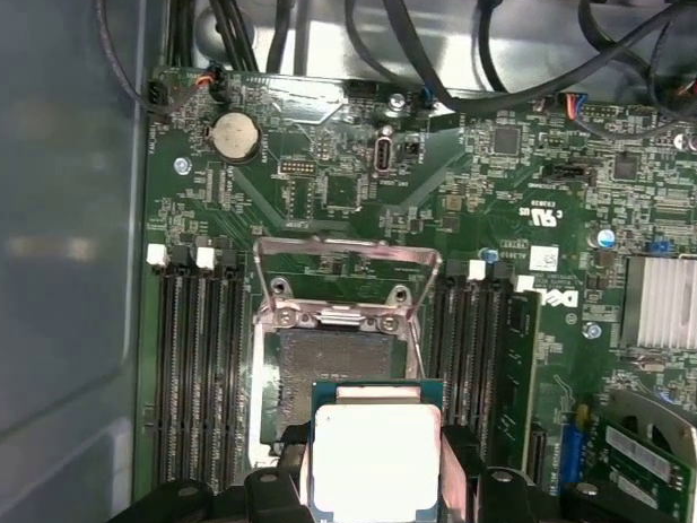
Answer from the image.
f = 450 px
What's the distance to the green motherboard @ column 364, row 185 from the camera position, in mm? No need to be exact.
207 millimetres
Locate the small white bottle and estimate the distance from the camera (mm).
Small white bottle not found
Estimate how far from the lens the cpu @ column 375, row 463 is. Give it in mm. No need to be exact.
144 millimetres
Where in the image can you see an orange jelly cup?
Not in view
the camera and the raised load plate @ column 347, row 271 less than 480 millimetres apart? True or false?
True
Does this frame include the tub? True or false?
False
